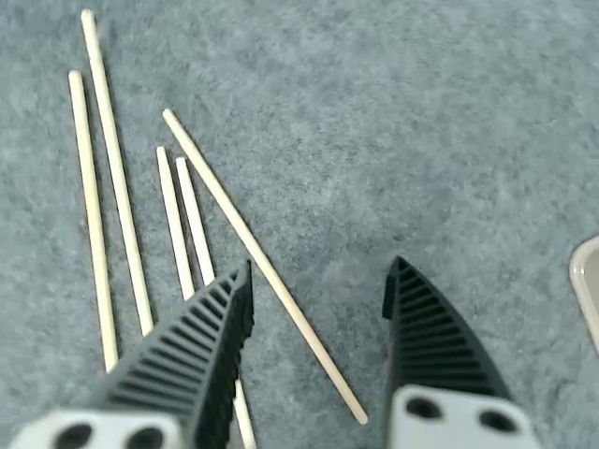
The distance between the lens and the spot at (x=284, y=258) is 0.218 m.
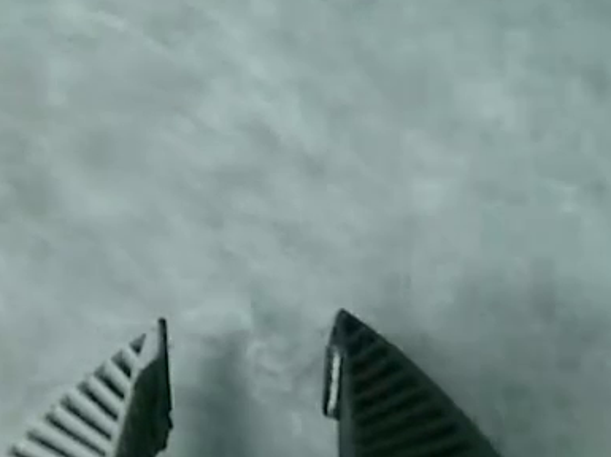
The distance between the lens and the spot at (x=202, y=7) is 0.150 m.
